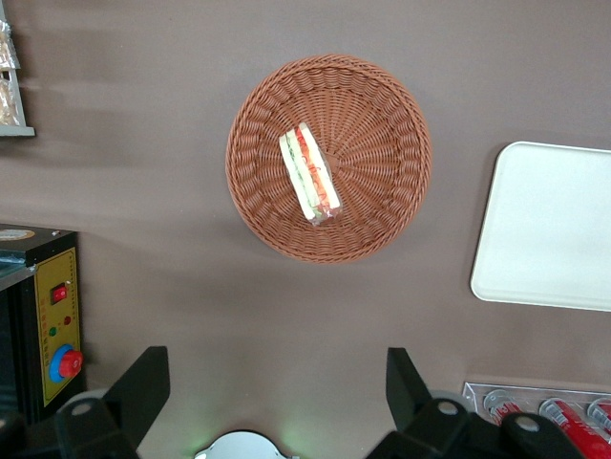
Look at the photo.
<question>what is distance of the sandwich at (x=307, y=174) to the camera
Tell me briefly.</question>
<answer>The depth of the sandwich at (x=307, y=174) is 49.2 centimeters.</answer>
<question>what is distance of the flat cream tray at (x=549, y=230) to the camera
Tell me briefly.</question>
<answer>The depth of the flat cream tray at (x=549, y=230) is 60.9 centimeters.</answer>
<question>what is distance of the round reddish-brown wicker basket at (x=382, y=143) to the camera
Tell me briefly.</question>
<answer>The depth of the round reddish-brown wicker basket at (x=382, y=143) is 56.1 centimeters.</answer>
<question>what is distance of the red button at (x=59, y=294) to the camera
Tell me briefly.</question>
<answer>The depth of the red button at (x=59, y=294) is 56.9 centimeters.</answer>
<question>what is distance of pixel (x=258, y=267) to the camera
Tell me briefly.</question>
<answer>The depth of pixel (x=258, y=267) is 62.5 centimeters.</answer>
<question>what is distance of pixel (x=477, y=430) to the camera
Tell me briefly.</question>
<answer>The depth of pixel (x=477, y=430) is 10.0 centimeters.</answer>
